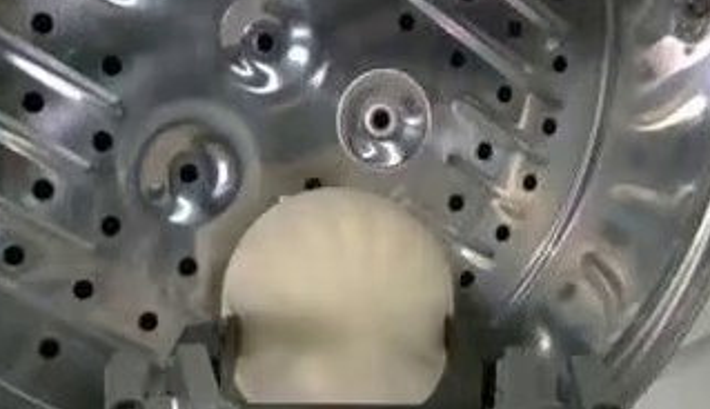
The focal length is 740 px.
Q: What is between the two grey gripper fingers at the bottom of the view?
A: A pale, rounded bun
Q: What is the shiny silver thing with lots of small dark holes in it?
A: A perforated metal steamer tray
Q: Where along the depth axis is the baozi at column 339, row 296, counting from the camera?
A: 23.2cm
Q: Pixel column 686, row 354 or pixel column 263, row 363: which one is farther away from the camera?
A: Pixel column 686, row 354
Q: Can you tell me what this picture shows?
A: A gripper's grey fingers are on either side of a pale, bun-like object over a shiny metal surface dotted with holes.
Q: how far is it pixel column 657, row 72 to pixel column 686, row 354
A: 33.2cm
